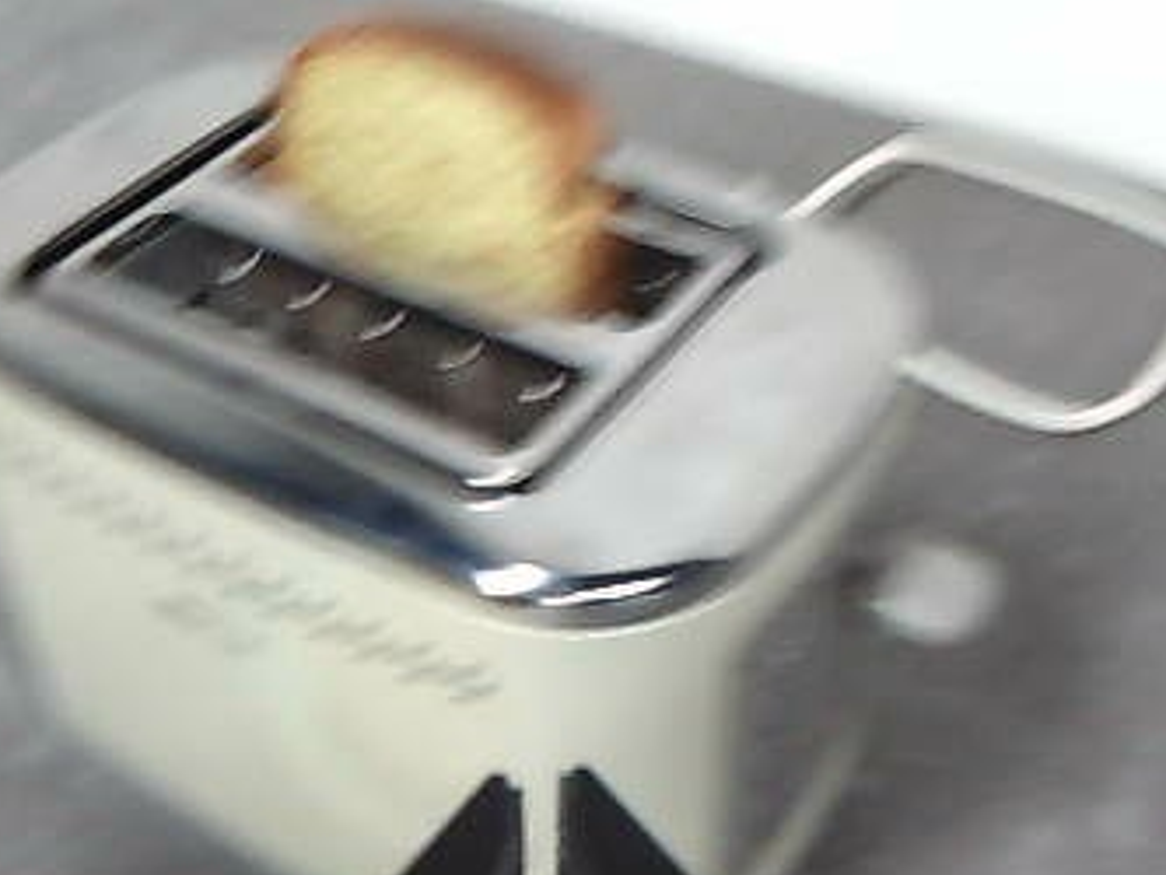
1. Need depth of the bread at 439,155 from the camera. I need it in centimeters.
40.2 centimeters.
2. Checking: how far is the bread at 439,155 from the toaster at 344,547? I need it in centimeters.
11.6 centimeters.
3. Tell me the distance from the viewpoint to the toaster at 344,547. I need it in centimeters.
33.8 centimeters.
4. Set the gripper width for the bread at 439,155: how wide is it? I need it in centimeters.
6.5 centimeters.
